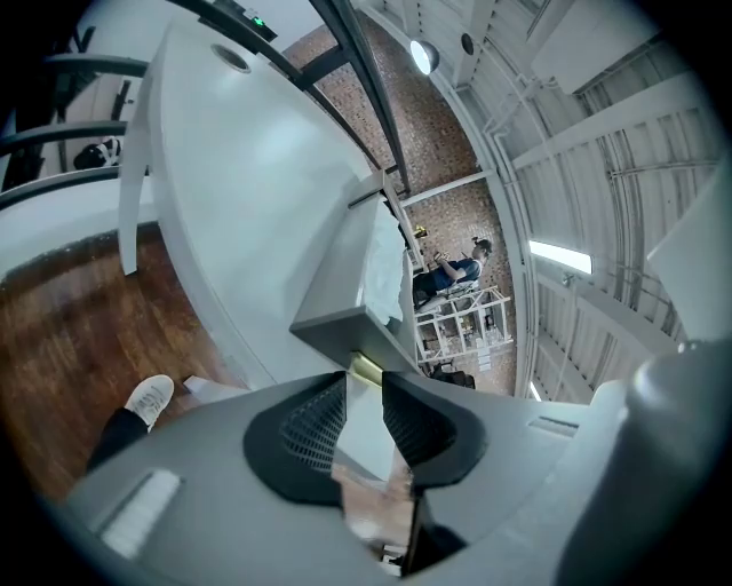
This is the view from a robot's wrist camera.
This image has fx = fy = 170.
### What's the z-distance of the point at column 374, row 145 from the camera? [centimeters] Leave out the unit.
258.8

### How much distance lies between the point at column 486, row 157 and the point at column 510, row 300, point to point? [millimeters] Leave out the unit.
2709

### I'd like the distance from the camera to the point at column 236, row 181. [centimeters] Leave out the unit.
9.3

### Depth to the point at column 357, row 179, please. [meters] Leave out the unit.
0.379

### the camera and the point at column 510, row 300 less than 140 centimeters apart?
no

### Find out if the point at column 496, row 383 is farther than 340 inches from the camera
no

